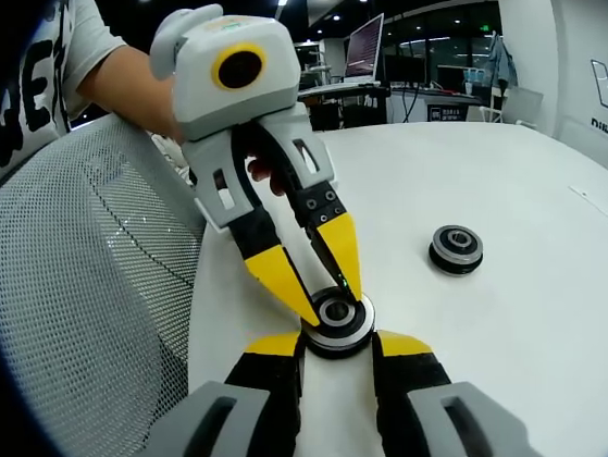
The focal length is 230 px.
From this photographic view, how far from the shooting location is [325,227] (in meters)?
0.120

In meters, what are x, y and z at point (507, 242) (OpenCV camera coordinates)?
(0.184, 0.014, 0.150)

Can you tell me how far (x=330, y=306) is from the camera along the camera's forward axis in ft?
0.403

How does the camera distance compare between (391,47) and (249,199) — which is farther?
(391,47)

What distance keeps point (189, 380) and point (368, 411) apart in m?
0.108

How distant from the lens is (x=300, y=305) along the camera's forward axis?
0.110 m

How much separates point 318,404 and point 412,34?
191.05 inches

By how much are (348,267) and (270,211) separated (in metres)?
0.159

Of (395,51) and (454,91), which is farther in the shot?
(395,51)

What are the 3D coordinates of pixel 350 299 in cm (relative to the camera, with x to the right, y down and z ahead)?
(2.6, 4.0, 12.3)

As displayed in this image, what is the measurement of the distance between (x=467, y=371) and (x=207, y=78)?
0.195 m

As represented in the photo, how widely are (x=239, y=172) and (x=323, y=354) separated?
111 millimetres

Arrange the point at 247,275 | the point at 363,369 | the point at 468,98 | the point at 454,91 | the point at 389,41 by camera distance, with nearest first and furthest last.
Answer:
the point at 363,369
the point at 247,275
the point at 468,98
the point at 454,91
the point at 389,41

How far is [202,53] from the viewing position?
71mm

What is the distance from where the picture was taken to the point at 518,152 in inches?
12.83

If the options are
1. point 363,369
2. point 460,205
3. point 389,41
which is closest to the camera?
point 363,369

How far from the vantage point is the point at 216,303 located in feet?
0.537

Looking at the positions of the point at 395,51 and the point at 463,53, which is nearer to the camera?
the point at 463,53

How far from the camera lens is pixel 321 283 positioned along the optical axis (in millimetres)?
164

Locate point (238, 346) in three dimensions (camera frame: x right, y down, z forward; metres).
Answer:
(-0.044, 0.075, 0.131)

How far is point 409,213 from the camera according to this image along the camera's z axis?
21.1 centimetres

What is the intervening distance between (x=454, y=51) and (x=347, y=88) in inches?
147.69

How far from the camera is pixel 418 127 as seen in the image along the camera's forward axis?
0.497m
